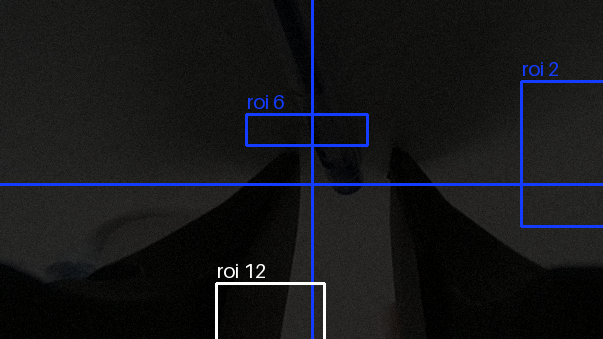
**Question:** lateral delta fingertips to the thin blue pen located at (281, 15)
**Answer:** Left: 1.0 cm

